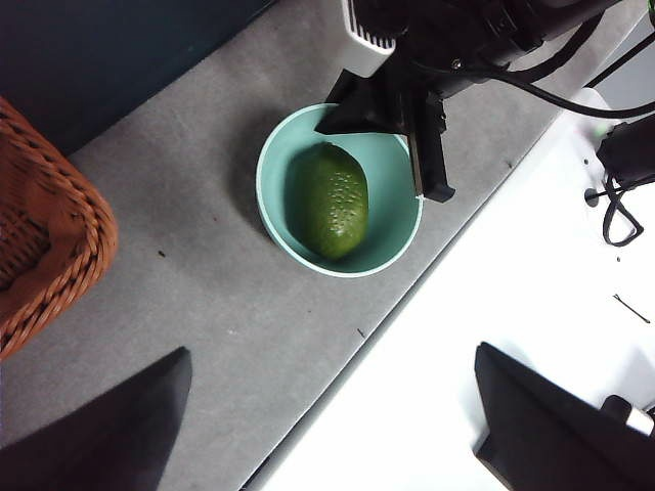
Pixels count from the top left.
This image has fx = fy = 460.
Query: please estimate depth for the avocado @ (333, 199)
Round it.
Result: 12 inches
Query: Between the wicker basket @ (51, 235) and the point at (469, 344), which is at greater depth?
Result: The point at (469, 344)
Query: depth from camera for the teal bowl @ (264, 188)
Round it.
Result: 12 inches
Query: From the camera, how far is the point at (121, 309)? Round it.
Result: 12 inches
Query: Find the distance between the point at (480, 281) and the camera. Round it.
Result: 16 inches
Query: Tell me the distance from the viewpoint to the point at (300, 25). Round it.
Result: 15 inches
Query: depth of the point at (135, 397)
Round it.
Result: 4 inches
